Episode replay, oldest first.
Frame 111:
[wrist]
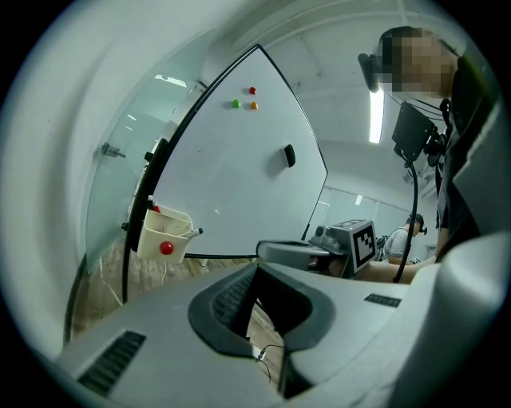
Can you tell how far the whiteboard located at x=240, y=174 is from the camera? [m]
0.43 m
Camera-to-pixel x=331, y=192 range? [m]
2.84 m
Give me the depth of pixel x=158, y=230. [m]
0.25 m
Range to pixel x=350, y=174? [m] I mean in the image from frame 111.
2.58 m
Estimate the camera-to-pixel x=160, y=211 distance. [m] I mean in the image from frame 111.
0.29 m
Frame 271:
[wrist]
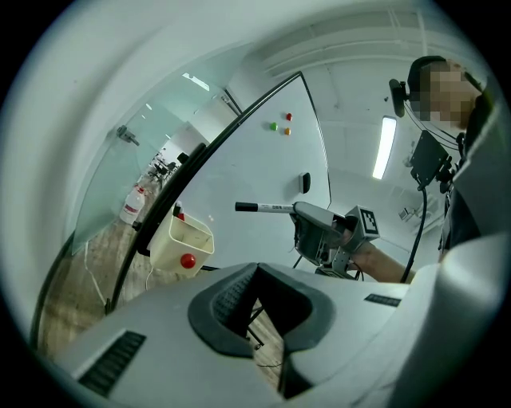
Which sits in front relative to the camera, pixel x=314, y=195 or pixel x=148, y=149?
Pixel x=314, y=195
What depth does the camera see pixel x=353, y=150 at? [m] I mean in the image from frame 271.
2.22 m
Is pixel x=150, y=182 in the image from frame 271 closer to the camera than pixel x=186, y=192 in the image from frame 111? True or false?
False
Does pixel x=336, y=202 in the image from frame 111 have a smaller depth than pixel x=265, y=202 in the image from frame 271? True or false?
False
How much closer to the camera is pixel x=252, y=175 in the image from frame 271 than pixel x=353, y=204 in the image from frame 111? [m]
2.12 m
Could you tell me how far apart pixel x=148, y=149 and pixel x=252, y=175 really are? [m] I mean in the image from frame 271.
1.28 m
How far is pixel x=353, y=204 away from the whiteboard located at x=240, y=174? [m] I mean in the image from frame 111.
3.25 m
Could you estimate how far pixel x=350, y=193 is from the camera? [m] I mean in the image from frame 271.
2.78 m
